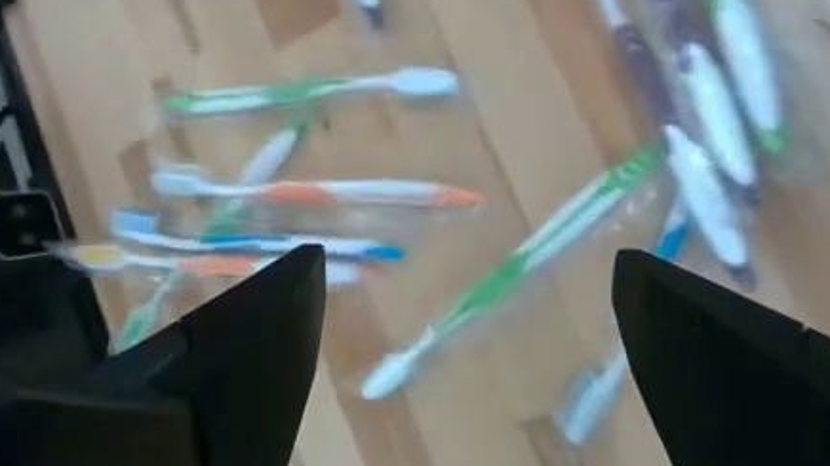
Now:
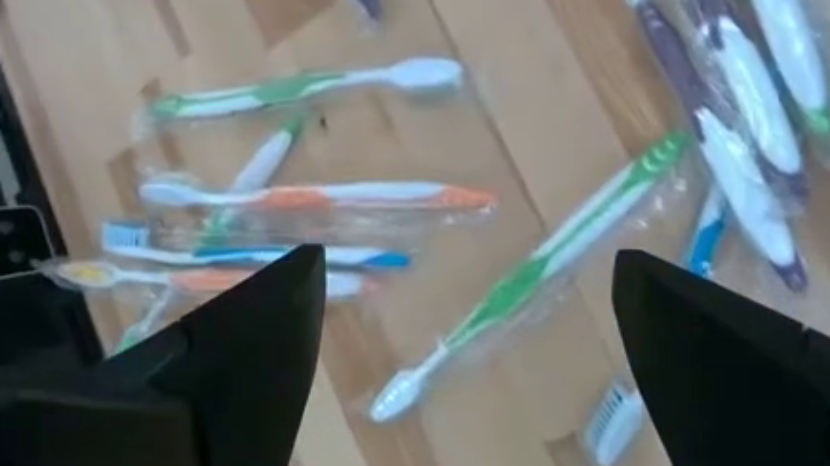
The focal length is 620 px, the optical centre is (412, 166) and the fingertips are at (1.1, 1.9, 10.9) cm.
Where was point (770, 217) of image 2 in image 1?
[727, 224]
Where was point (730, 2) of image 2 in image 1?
[699, 30]
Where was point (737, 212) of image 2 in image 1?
[699, 218]
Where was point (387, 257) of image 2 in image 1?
[383, 249]
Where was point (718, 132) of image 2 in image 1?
[684, 146]
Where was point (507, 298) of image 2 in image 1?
[492, 290]
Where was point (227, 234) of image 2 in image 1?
[233, 223]
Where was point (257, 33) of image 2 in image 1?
[267, 36]
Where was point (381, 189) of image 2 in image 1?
[380, 186]
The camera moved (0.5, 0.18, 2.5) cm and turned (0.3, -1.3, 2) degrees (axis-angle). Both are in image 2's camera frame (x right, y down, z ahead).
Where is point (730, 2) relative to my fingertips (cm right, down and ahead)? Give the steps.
Same point in image 1: (699, 30)
Lens distortion: small
With the camera's turn undone = (699, 30) rotated by (-0.3, 1.3, -2) degrees = (711, 22)
Parallax in y = 22 - 2 = 20 px
Pixels from centre = 22 - 166 = -144 px
Depth = (focal length · move down - pixels from centre · move ahead) / parallax = (620 · 0.18 - (-144) · 2.5) / 20 = (111.6 - (-360)) / 20 = 471.6 / 20 = 23.6 cm
Right of the camera = (x - centre x) · depth / focal length = (730 - 412) · 23.6 / 620 = 12.1 cm
Down from the camera = (y - centre y) · depth / focal length = (2 - 166) · 23.6 / 620 = -6.2 cm
From the fingertips = (right, down, depth) - fingertips = (12.1, -6.2, 23.6) - (1.1, 1.9, 10.9) = (11.0, -8.1, 12.7) cm
Between the fingers? no
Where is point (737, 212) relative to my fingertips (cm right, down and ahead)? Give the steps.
Same point in image 1: (699, 218)
Lens distortion: small, but the shift is too small to rely on once the turn is undone
Depth by eye ≈ 22.0 cm
Right of the camera = (x - centre x) · depth / focal length = (737 - 412) · 22.0 / 620 = 11.5 cm
Down from the camera = (y - centre y) · depth / focal length = (212 - 166) · 22.0 / 620 = 1.6 cm
From the fingertips = (right, down, depth) - fingertips = (11.5, 1.6, 22.0) - (1.1, 1.9, 10.9) = (10.4, -0.3, 11.1) cm
Between the fingers? no
